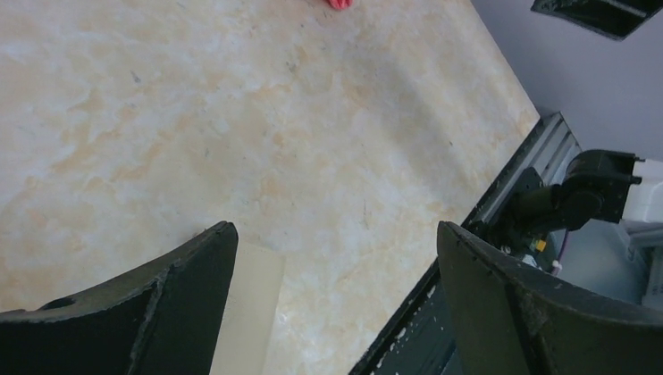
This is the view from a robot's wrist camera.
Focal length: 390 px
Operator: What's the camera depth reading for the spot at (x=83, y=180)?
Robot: About 27.0cm
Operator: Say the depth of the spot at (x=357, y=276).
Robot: About 37.7cm
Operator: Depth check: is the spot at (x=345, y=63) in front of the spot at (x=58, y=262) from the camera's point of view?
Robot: No
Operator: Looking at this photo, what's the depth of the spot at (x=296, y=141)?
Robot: About 38.1cm
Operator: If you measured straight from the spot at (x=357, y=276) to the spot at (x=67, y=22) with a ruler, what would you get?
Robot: About 32.3cm
